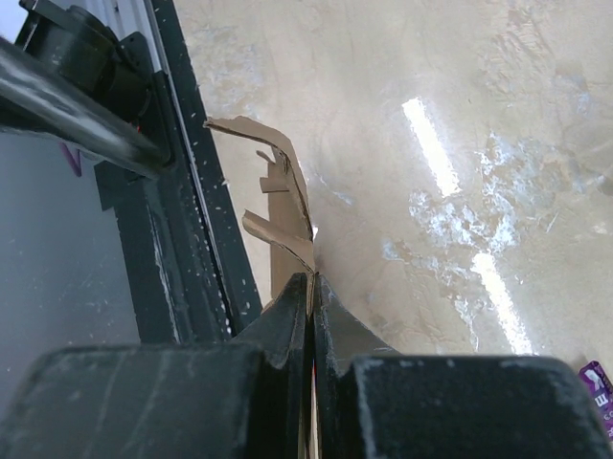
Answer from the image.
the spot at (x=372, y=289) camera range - 14 inches
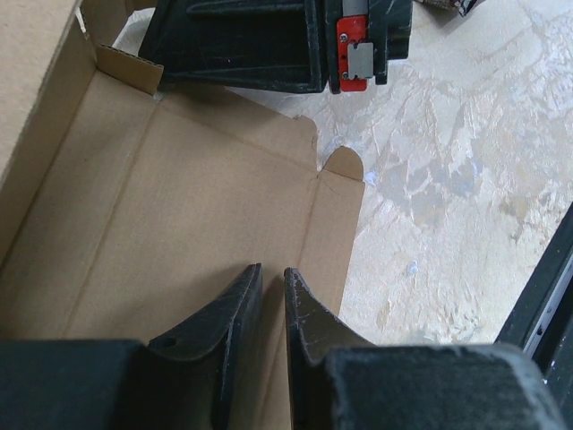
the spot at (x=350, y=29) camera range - 4 inches
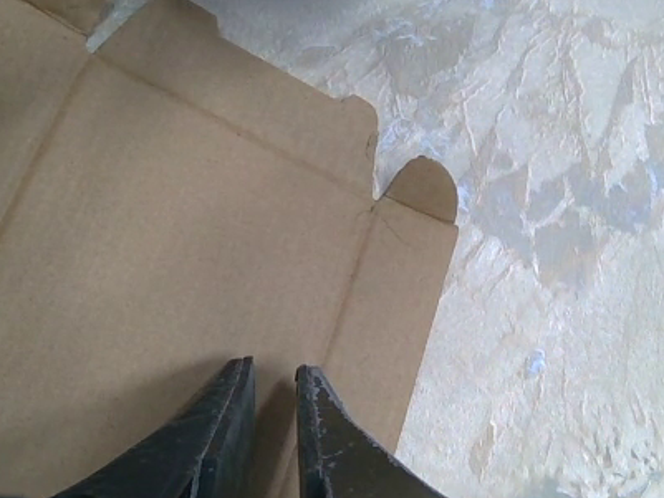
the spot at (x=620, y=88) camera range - 9 inches
